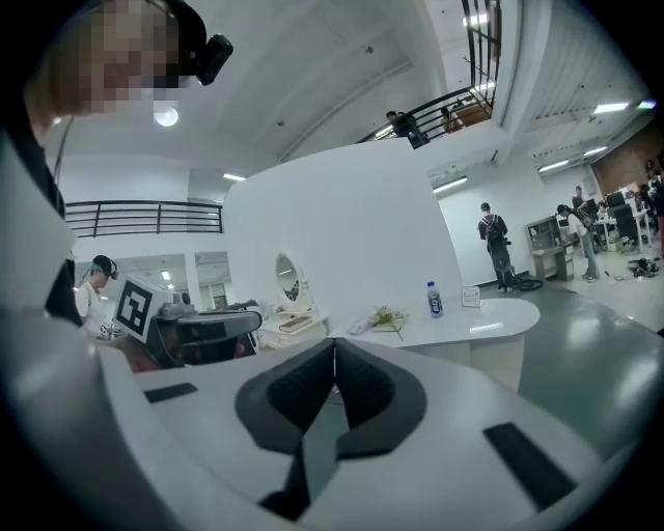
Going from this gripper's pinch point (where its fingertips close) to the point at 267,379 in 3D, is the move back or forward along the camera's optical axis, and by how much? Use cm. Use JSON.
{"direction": "back", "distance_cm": 5.1}

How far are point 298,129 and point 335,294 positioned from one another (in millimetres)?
5945

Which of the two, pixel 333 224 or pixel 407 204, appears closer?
pixel 407 204

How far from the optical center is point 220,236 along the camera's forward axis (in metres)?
3.496

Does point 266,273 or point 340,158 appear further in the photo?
point 266,273

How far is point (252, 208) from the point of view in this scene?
247.1 cm

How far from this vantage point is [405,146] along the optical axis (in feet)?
3.360

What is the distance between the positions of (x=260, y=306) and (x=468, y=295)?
2776 mm

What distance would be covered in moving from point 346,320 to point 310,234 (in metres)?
0.978

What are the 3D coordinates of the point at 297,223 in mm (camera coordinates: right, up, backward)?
(-447, 439, -1800)

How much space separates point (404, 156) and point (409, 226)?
578mm

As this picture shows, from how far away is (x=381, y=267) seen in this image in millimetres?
1246

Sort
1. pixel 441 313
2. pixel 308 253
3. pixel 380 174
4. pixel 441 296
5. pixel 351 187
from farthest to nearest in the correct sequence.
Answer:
pixel 308 253, pixel 351 187, pixel 380 174, pixel 441 296, pixel 441 313

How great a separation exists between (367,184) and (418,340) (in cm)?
121.2

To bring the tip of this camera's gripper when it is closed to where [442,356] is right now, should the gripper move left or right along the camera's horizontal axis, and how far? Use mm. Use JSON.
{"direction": "right", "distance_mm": 485}

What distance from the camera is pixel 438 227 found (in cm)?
96.8

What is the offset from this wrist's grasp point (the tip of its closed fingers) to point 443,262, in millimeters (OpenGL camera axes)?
(770, 34, -859)

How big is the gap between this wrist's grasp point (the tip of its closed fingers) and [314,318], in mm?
1585

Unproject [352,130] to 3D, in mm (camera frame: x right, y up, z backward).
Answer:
(674, 5043, -4983)

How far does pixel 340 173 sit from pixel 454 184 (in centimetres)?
299.2

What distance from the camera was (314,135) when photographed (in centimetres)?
489.0

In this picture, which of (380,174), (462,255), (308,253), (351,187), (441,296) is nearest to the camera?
(441,296)

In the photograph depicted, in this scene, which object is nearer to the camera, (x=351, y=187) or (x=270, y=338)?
(x=351, y=187)

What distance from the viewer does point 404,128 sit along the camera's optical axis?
2.563 meters

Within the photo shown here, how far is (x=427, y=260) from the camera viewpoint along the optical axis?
103.0 centimetres

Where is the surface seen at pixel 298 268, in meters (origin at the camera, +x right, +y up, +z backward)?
(-0.430, -0.092, -1.801)

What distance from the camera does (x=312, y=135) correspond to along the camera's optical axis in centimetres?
485.5
